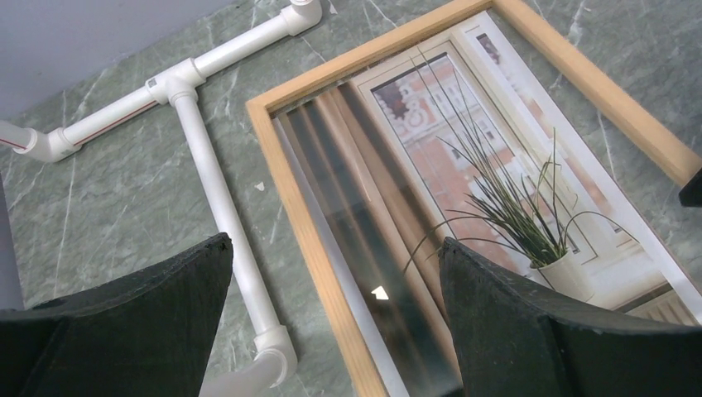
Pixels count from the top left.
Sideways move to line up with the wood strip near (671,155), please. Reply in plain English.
Looks like 11 inches right.
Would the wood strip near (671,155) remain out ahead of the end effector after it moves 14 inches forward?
No
